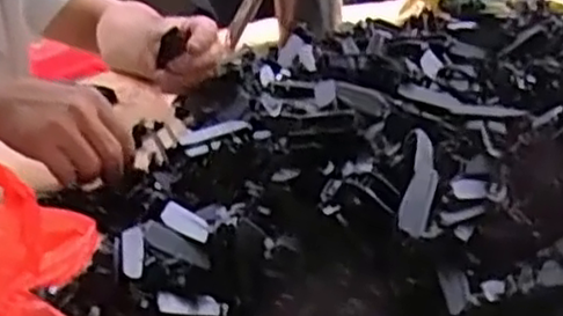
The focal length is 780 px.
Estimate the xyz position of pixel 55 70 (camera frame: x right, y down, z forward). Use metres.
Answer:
(-0.494, -0.191, 1.758)

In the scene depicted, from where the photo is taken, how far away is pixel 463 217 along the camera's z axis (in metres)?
0.515

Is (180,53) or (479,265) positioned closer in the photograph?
(479,265)

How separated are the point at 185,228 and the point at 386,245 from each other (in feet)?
0.502

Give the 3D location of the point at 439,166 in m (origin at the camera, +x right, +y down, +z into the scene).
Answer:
(0.115, 0.006, 0.560)

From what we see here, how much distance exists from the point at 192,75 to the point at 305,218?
0.954 ft

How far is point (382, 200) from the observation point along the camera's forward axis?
0.535 metres

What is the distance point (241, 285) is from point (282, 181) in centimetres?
8.6

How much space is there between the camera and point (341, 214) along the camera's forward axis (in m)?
0.551

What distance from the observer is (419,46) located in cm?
79.2

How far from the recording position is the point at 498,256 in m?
0.504

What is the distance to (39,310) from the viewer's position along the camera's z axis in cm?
50.9

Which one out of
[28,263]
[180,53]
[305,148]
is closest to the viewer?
[28,263]

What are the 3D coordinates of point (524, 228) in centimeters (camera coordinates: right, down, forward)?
(16.4, 4.7, 51.5)

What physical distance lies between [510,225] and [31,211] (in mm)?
301

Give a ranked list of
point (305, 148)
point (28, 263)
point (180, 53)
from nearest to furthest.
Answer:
point (28, 263) → point (305, 148) → point (180, 53)

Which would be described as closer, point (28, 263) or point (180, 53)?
point (28, 263)

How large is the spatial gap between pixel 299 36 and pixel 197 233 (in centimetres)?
35.1

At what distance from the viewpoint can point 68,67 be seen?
177.2 centimetres

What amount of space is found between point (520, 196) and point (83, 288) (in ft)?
1.055

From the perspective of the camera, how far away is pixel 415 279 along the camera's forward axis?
1.661 ft

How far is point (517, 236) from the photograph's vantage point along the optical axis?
0.512 meters
